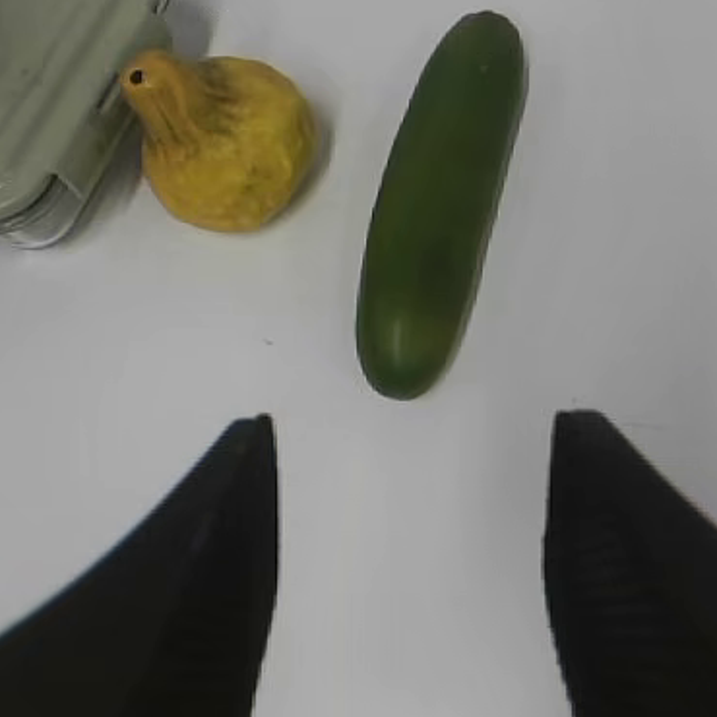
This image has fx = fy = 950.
The cucumber located at (440, 200) is approximately 49 mm in width.
